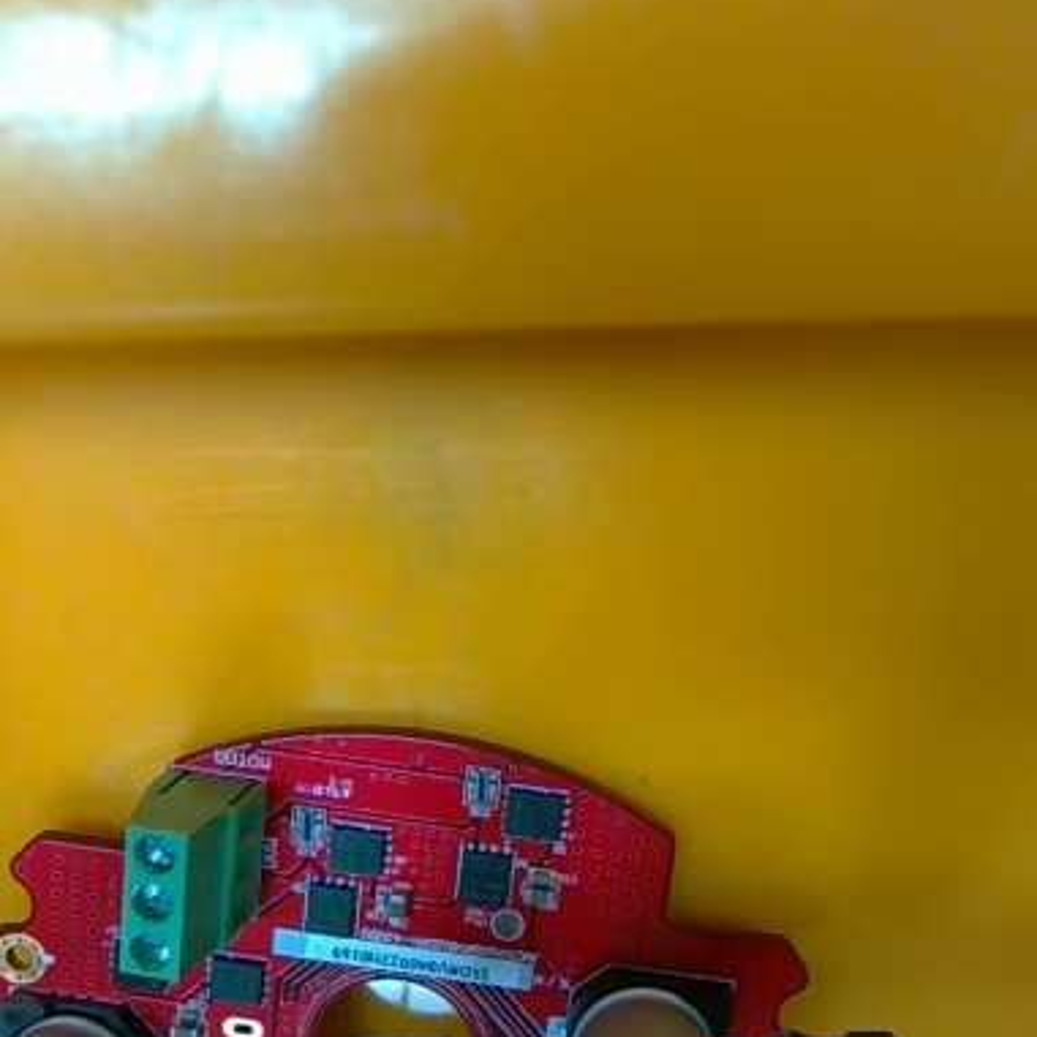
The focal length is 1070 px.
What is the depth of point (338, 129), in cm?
9.4
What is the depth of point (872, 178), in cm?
9.4
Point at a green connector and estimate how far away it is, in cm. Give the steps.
Location: (191, 866)
Edge pixels: (184, 975), (200, 774)
Span in the image = √((200 − 184)² + (975 − 774)²) = 202 px
Real span ≈ 2.0 cm
Depth = focal length × real span ÷ span in the image = 1070 × 2.0 ÷ 202 = 10.6 cm
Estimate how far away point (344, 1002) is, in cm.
12.0
